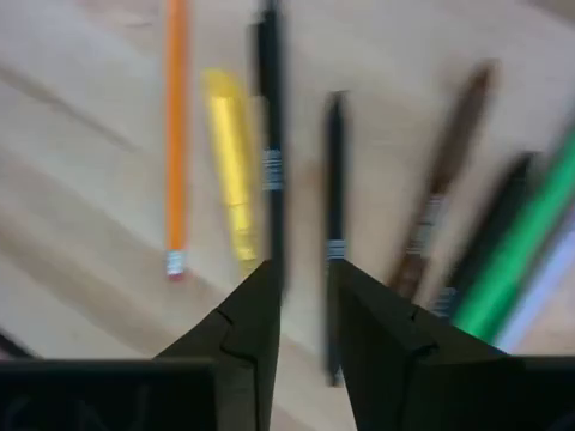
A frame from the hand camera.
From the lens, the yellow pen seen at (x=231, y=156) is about 17.9 centimetres away.
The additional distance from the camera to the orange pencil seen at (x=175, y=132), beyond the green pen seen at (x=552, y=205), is 3.9 centimetres.
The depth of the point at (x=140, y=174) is 20.5 centimetres.
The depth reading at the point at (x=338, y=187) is 17.2 centimetres.
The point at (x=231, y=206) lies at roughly 18.6 centimetres from the camera.
